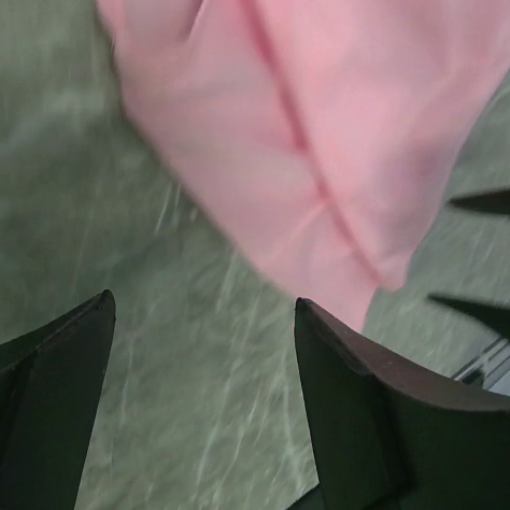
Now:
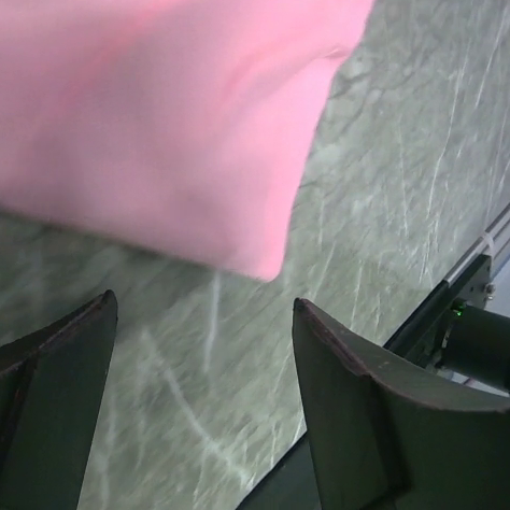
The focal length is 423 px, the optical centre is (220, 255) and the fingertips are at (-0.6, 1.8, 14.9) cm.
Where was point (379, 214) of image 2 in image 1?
[414, 321]
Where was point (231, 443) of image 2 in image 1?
[300, 452]
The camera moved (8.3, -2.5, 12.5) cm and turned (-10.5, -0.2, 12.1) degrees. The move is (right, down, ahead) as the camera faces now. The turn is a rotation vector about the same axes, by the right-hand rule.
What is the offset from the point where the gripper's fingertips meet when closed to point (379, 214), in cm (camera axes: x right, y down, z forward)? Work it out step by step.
Match in image 1: (414, 321)
Lens distortion: small
With the camera's turn undone = (414, 321) rotated by (10.5, 0.2, -12.1) degrees = (417, 201)
Disparity in x = 417 - 379 = 38 px
Pixels from centre = 417 - 220 = 197 px
Depth = (focal length * move right - pixels from centre * move ahead) / disparity = (423 * 8.3 - 197 * 12.5) / 38 = (3510.9 - 2462.5) / 38 = 1048.4 / 38 = 27.6 cm
Right of the camera = (x - centre x) * depth / focal length = (379 - 220) * 27.6 / 423 = 10.4 cm
Down from the camera = (y - centre y) * depth / focal length = (214 - 255) * 27.6 / 423 = -2.7 cm
Offset = (right, down, depth) - fingertips = (10.4, -2.7, 27.6) - (-0.6, 1.8, 14.9) = (11.0, -4.5, 12.7) cm
Between the fingers? no
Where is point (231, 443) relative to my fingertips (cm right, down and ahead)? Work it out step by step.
Match in image 1: (300, 452)
Lens distortion: small
With the camera's turn undone = (300, 452) rotated by (10.5, 0.2, -12.1) degrees = (326, 345)
Disparity in y = 345 - 443 = -98 px
Pixels from centre = 345 - 255 = 90 px
Depth = (focal length * move down - pixels from centre * move ahead) / disparity = (423 * (-2.5) - 90 * 12.5) / (-98) = (-1057.5 - 1125) / (-98) = -2182.5 / (-98) = 22.3 cm
Right of the camera = (x - centre x) * depth / focal length = (231 - 220) * 22.3 / 423 = 0.6 cm
Down from the camera = (y - centre y) * depth / focal length = (443 - 255) * 22.3 / 423 = 9.9 cm
Offset = (right, down, depth) - fingertips = (0.6, 9.9, 22.3) - (-0.6, 1.8, 14.9) = (1.2, 8.1, 7.4) cm
Between the fingers? no
